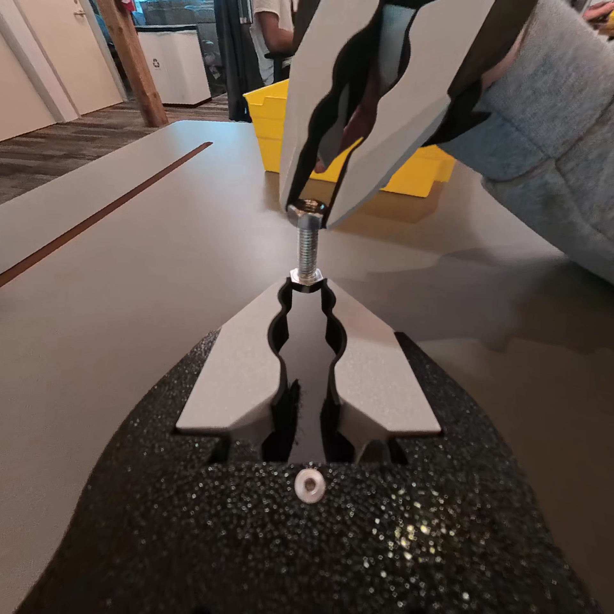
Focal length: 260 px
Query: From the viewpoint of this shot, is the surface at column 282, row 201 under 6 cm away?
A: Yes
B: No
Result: B: No
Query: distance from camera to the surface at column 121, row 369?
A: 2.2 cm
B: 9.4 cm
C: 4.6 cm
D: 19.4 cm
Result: D: 19.4 cm
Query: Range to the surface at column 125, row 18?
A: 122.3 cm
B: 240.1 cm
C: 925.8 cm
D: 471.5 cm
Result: B: 240.1 cm
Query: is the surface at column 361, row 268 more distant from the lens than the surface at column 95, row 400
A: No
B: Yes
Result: B: Yes
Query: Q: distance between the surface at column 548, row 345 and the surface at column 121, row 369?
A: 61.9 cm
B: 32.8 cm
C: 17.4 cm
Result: B: 32.8 cm
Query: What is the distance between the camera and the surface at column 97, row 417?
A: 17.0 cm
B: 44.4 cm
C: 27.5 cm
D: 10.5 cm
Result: A: 17.0 cm
